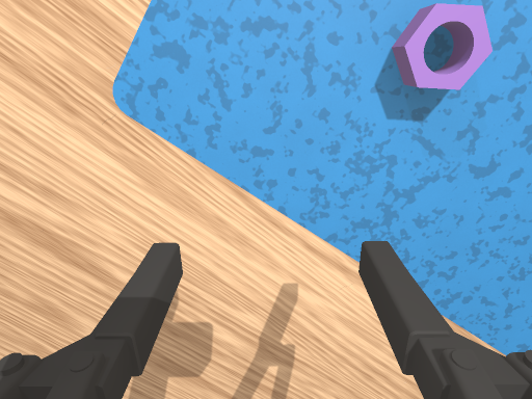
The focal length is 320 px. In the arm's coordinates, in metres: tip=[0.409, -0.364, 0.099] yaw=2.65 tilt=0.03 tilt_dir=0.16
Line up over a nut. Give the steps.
Nut: at (463, 52)
Where the gripper would land: (272, 188)
Gap right in the image ≈ 0.085 m
Gap up in the image ≈ 0.068 m
Image right, in the arm's axes = (cos(yaw), sin(yaw)) = (cos(2.65), sin(2.65)) = (-0.882, 0.472)
Image up, in the arm's axes = (-sin(yaw), cos(yaw)) = (-0.472, -0.882)
Move = gap right · image right + gap up · image up = 0.085 · (-0.882, 0.472) + 0.068 · (-0.472, -0.882) = (-0.107, -0.020) m
New position = tip + move = (0.409, -0.364) + (-0.107, -0.020) = (0.302, -0.384) m
Length of the move = √((-0.107)² + (-0.020)²) = 0.109 m
Already lined up (within 0.02 m)? 0.109 ≥ 0.02, so no
